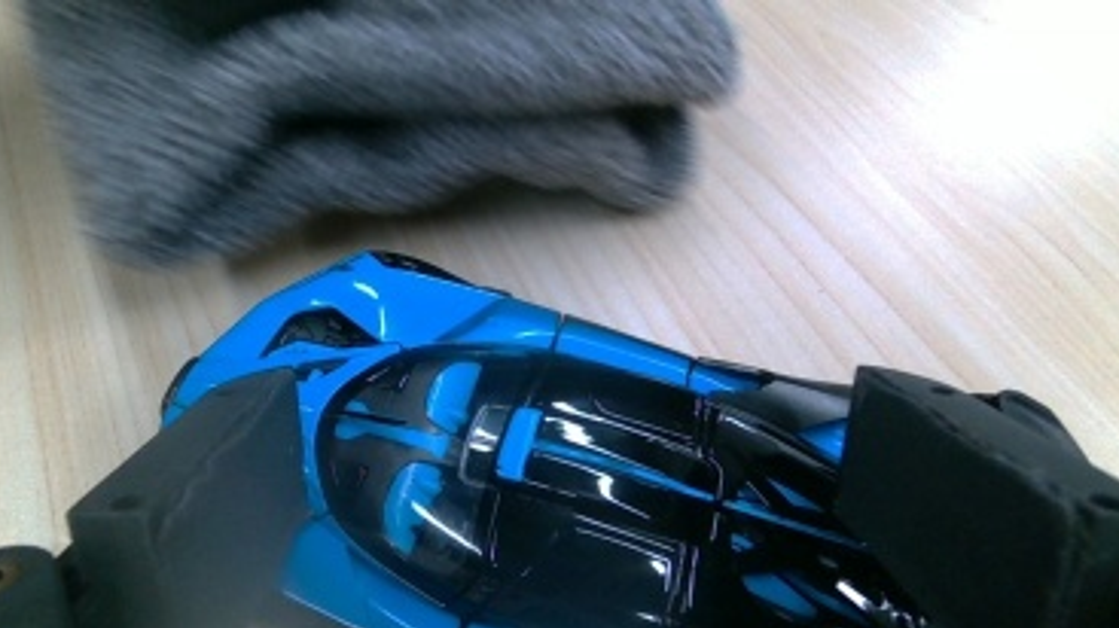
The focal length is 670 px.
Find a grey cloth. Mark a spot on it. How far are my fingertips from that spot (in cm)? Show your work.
Where the fingertips would meet: at (563, 403), depth ≈ 11.2 cm
Grey cloth: at (370, 117), depth ≈ 13.3 cm
Ahead = object depth − fingertip depth = 13.3 − 11.2 = 2.1 cm
Right of the fingertips ≈ -3.7 cm
Down from the fingertips ≈ -5.6 cm
Distance = √(ahead² + right² + down²) = √(2.1² + (-3.7)² + (-5.6)²) = 7.0 cm
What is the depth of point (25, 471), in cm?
12.3
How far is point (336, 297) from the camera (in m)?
0.119
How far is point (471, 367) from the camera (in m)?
0.113
